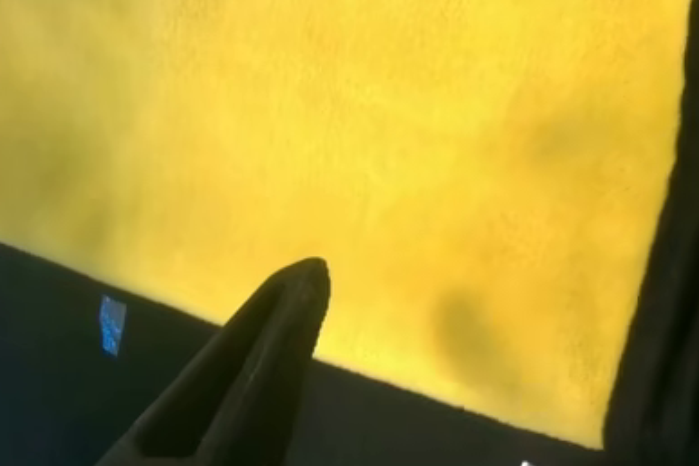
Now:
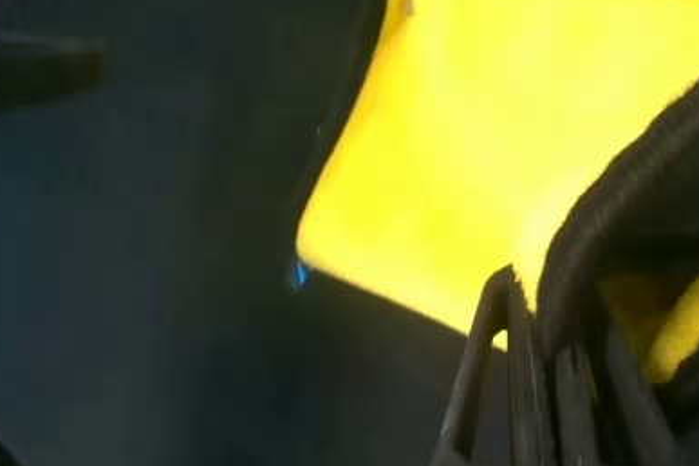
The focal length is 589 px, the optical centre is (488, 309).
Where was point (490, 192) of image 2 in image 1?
[243, 207]
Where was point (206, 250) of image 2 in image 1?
[24, 334]
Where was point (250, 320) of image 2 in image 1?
[84, 398]
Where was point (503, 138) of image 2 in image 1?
[236, 143]
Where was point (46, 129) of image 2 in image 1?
out of view
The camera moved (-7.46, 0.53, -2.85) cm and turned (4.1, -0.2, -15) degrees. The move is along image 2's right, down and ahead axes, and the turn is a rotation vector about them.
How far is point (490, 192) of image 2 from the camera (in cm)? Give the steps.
Match in image 1: (243, 207)
Lens distortion: small
Corrected for the turn = (243, 207) rotated by (-4.1, 0.2, 15) degrees = (277, 191)
Parallax in x = 277 - 490 = -213 px
Pixels from centre = 277 - 488 = -211 px
Depth = (focal length × move right - pixels from centre × move ahead) / parallax = (589 × (-7.46) - (-211) × (-2.85)) / (-213) = (-4393.94 - 601.35) / (-213) = -4995.29 / (-213) = 23.5 cm
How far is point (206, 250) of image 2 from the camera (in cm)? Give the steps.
Match in image 1: (24, 334)
Lens distortion: too large to triangulate
Depth by eye ≈ 31.9 cm
